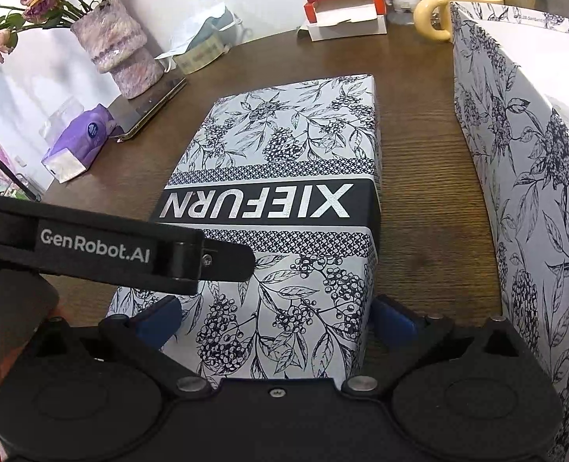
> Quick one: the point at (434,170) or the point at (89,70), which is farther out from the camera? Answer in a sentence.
Comparing the point at (89,70) with the point at (434,170), the object at greater depth is the point at (89,70).
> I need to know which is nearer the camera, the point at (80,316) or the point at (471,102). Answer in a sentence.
Between the point at (80,316) and the point at (471,102), the one more in the foreground is the point at (471,102).
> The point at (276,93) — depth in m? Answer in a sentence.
The estimated depth of the point at (276,93) from the camera is 0.242 m.
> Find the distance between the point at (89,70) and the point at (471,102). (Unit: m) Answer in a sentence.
Between the point at (89,70) and the point at (471,102), the distance is 0.875 m.
